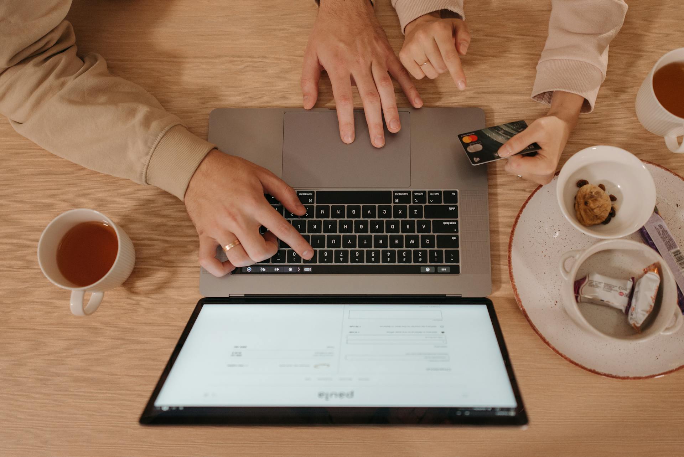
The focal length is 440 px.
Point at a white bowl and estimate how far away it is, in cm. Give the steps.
Location: (615, 184)
Edges: (565, 163), (652, 213)
Apparent size = sqrt((652 - 565)**2 + (213 - 163)**2) = 100 px
True size ~ 11.0 cm
Distance from the camera = focal length * true size / apparent size = 440 * 11.0 / 100 = 48.4 cm
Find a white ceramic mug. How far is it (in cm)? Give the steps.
Location: (97, 286)
Edges: (55, 217), (105, 288)
Apparent size = sqrt((105 - 55)**2 + (288 - 217)**2) = 87 px
True size ~ 10.0 cm
Distance from the camera = focal length * true size / apparent size = 440 * 10.0 / 87 = 50.6 cm
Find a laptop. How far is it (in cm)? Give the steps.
Location: (353, 285)
Edges: (249, 422), (482, 113)
Apparent size = sqrt((482 - 249)**2 + (422 - 113)**2) = 387 px
True size ~ 43.7 cm
Distance from the camera = focal length * true size / apparent size = 440 * 43.7 / 387 = 49.7 cm
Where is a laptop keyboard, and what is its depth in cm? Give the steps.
Location: (370, 233)
Edges: (232, 272), (456, 227)
Apparent size = sqrt((456 - 232)**2 + (272 - 227)**2) = 228 px
True size ~ 27.4 cm
Distance from the camera = focal length * true size / apparent size = 440 * 27.4 / 228 = 52.9 cm
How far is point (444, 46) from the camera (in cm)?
54.4
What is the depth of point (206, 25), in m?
0.618
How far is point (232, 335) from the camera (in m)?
0.476
